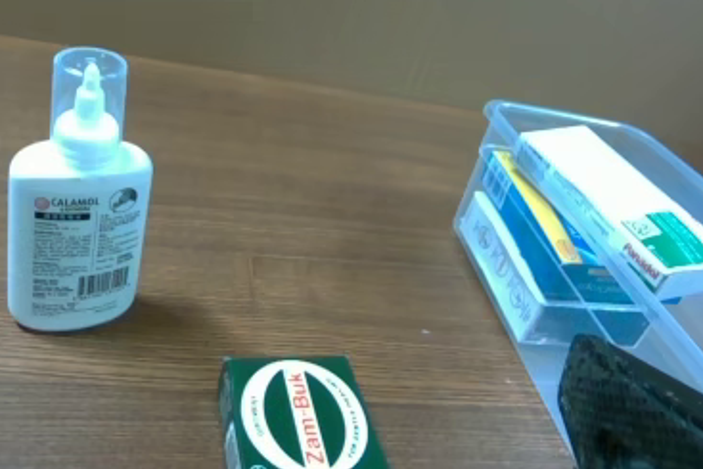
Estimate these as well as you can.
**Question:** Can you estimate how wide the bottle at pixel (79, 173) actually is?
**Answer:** About 60 millimeters across.

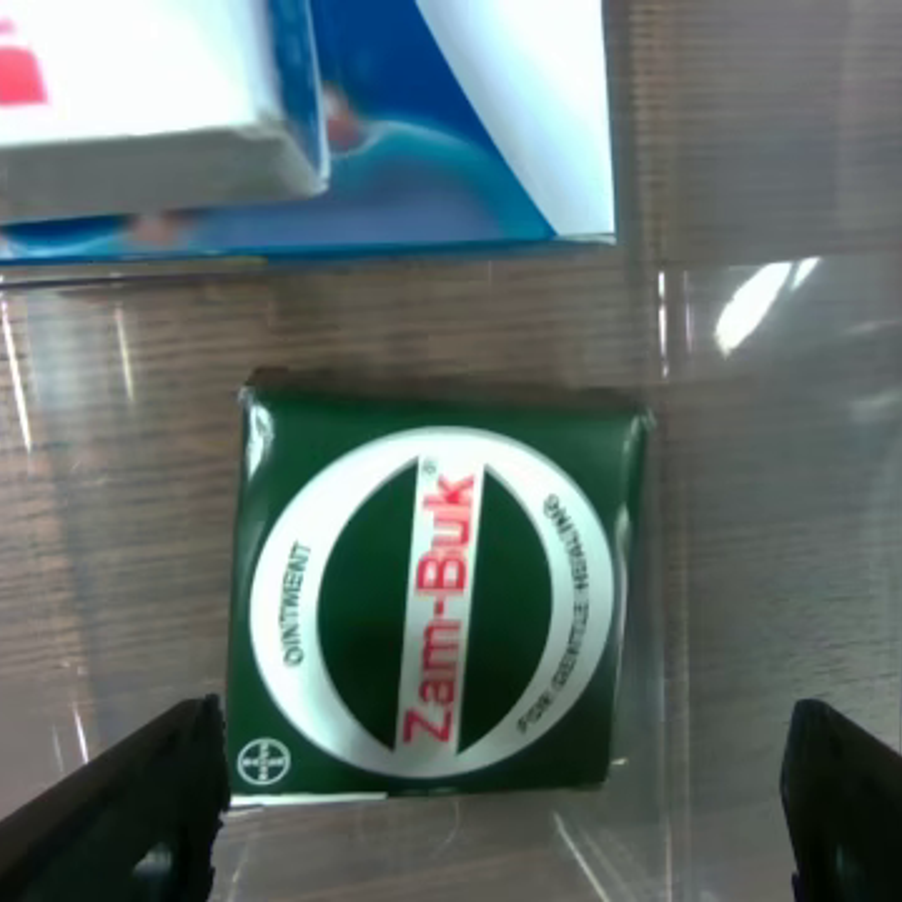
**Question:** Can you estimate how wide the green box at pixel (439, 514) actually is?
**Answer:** About 59 millimeters across.

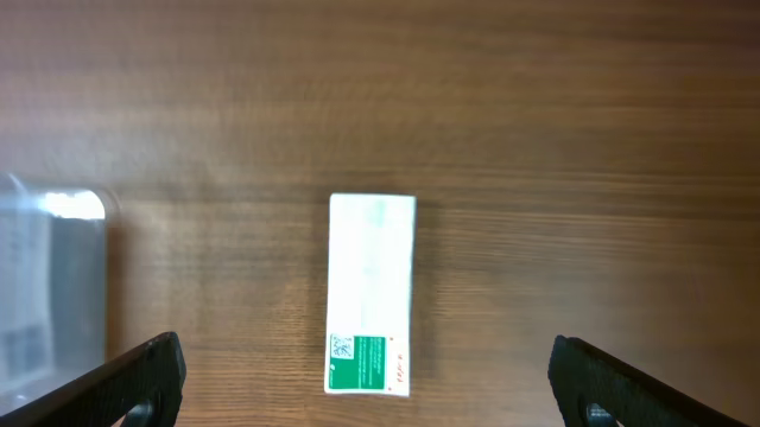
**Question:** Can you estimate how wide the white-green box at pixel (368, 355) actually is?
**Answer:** About 50 millimeters across.

